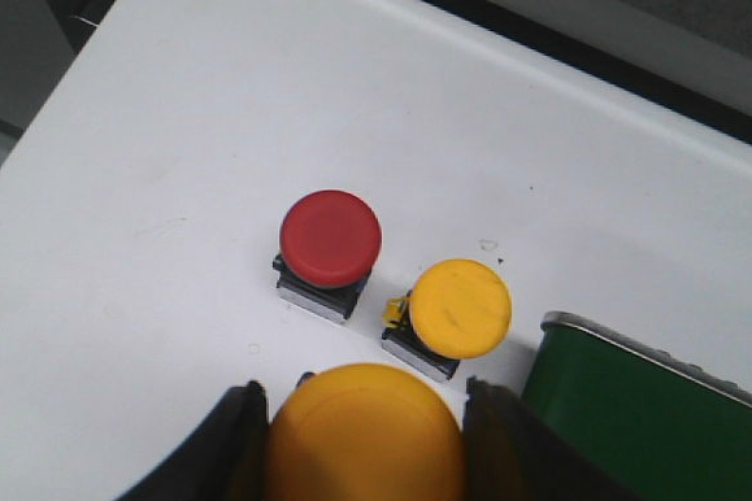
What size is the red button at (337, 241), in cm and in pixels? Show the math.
True size ≈ 3.7 cm
Opposite edges: (286, 216), (374, 260)
Apparent size = √((374 − 286)² + (260 − 216)²) = 98 px
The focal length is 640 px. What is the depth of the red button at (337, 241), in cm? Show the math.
Depth = focal length × true size ÷ apparent size = 640 × 3.7 ÷ 98 = 24.2 cm
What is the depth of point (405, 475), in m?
0.112
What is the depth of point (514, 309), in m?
0.315
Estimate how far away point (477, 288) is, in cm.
23.7
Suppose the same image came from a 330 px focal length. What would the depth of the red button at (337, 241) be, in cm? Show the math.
Depth = focal length × true size ÷ apparent size = 330 × 3.7 ÷ 98 = 12.5 cm
